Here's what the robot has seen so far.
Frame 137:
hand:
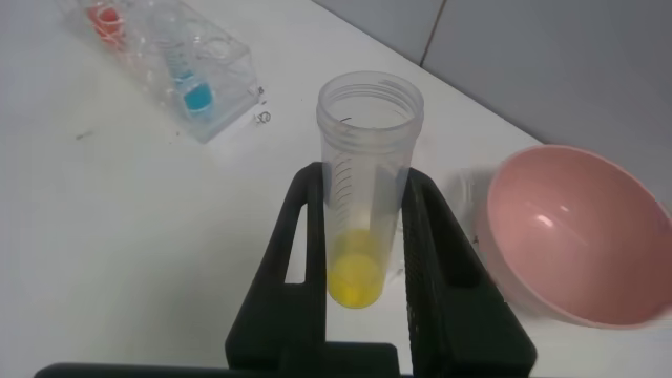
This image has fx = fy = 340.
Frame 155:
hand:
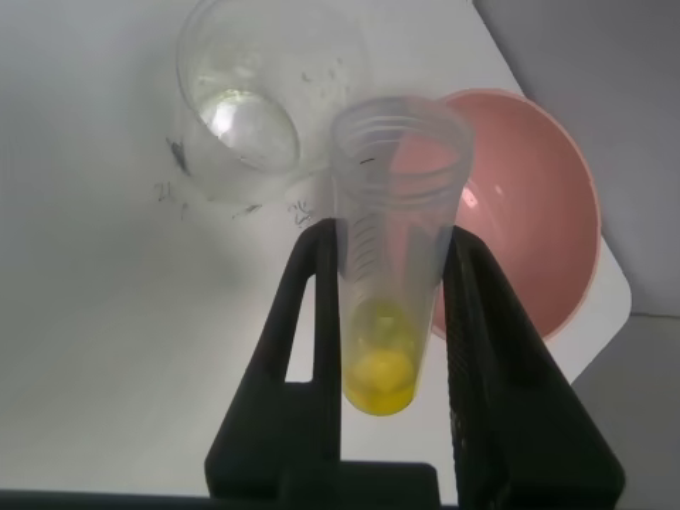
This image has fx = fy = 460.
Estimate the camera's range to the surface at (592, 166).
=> ~35.0 centimeters.
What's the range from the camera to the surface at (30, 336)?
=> ~23.9 centimeters.
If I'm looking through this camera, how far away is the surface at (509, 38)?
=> ~34.1 centimeters.
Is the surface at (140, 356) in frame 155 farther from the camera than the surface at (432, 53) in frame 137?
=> No.
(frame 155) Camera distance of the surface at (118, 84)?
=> ~26.0 centimeters.
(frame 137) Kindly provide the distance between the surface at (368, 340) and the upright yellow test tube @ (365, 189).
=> ~20.8 centimeters.
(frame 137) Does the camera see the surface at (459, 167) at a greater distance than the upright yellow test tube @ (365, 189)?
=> Yes.
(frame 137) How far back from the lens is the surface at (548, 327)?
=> ~29.4 centimeters.
